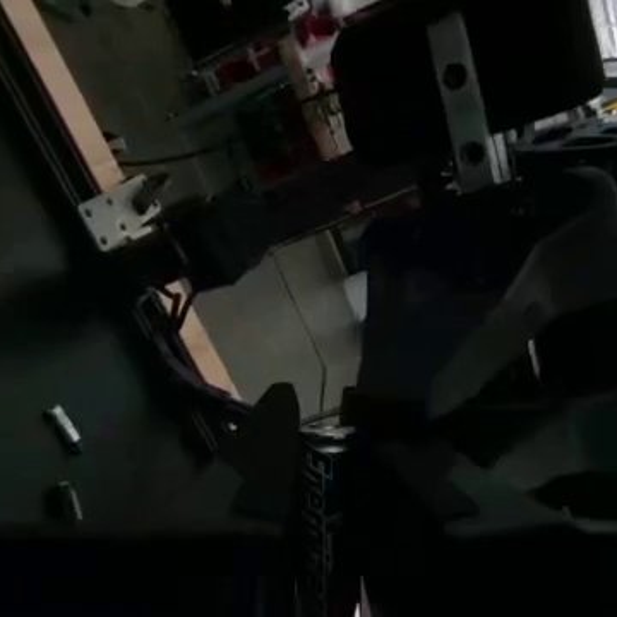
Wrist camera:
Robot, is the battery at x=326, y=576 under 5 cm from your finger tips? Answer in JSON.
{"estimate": true}
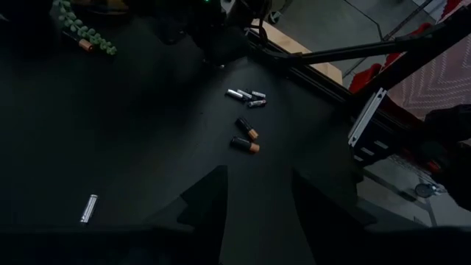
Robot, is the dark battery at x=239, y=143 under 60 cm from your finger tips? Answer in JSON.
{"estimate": true}
